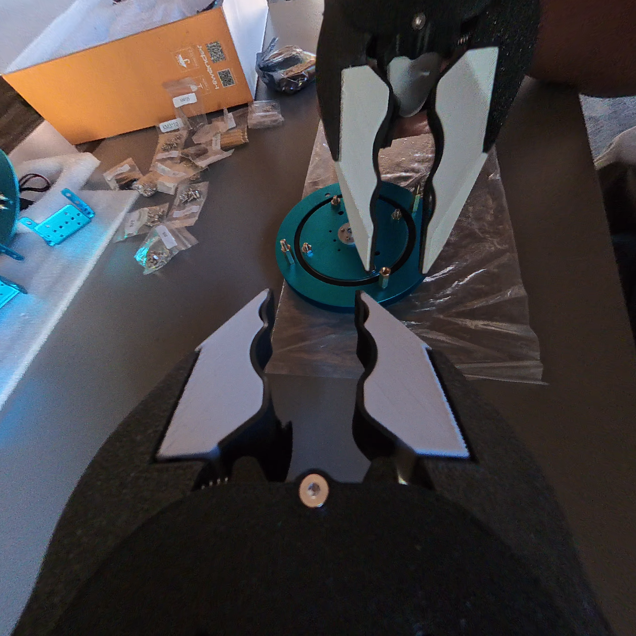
- Euclidean pixel (12,315)–the round teal metal disc at (344,254): 321 millimetres.
- depth diff the round teal metal disc at (344,254) - pixel (231,386): 115 millimetres.
- greater camera distance (pixel (12,315), the orange cardboard box at (131,79)): The orange cardboard box at (131,79).
- the dark grey table at (179,311) camera distance: 229 millimetres.
